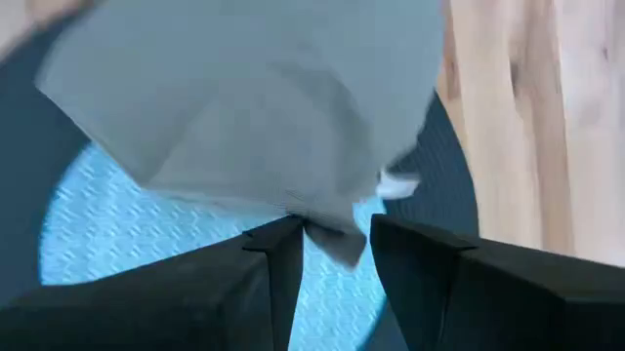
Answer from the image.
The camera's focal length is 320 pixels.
sensor-to-point at <505, 106> distance: 9.8 inches
the point at <282, 129> camera depth: 8.0 inches
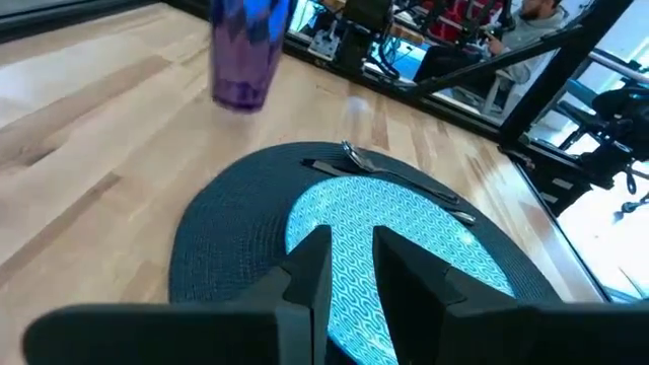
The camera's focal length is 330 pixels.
sensor-to-point at <55, 290> distance: 7.5 inches
the point at <426, 347> camera depth: 2.8 inches
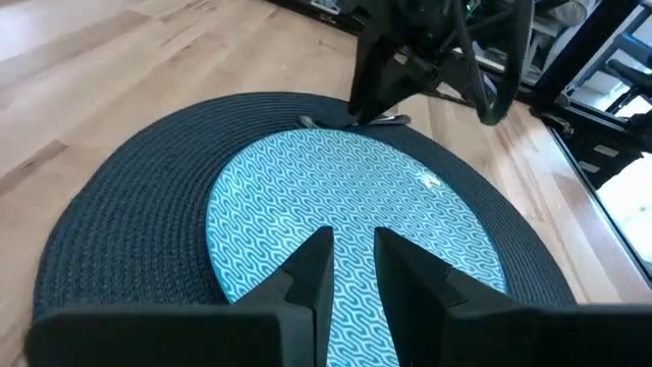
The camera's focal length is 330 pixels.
sensor-to-point at <526, 175> distance: 16.4 inches
the point at <419, 268> camera depth: 3.0 inches
